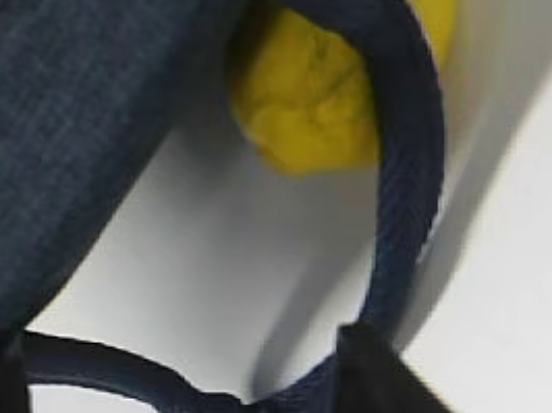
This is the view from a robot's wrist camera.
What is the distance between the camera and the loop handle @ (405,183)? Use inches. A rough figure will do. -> 10
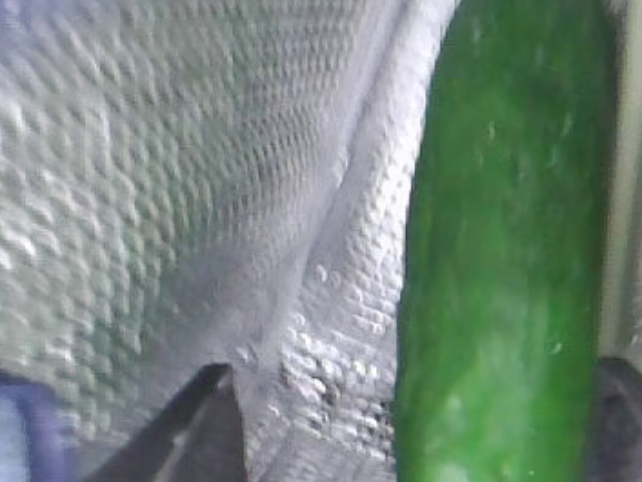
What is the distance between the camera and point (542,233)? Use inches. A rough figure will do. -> 4
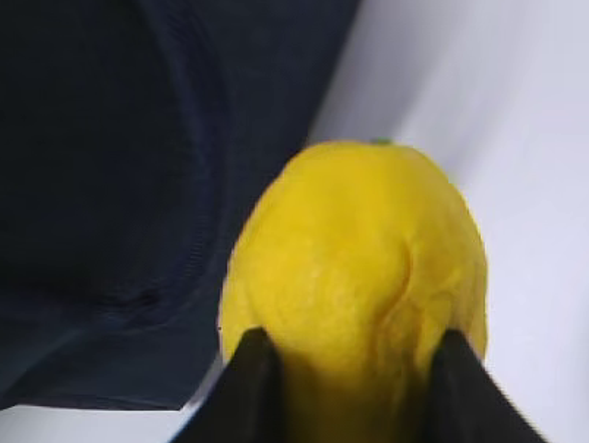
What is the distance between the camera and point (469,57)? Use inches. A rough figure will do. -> 12
